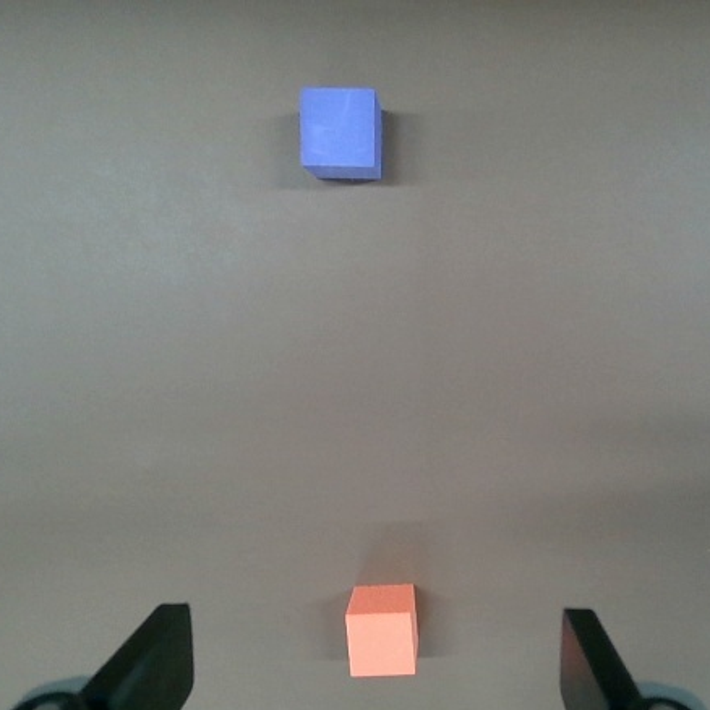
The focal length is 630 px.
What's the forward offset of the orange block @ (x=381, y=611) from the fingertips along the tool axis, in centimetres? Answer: 40 cm
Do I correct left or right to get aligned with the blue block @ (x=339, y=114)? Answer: left
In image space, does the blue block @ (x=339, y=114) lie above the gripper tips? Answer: yes
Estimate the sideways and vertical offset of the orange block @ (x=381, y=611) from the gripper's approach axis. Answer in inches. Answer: left by 1 in and down by 8 in
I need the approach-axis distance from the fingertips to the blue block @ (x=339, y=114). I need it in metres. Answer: 0.36 m
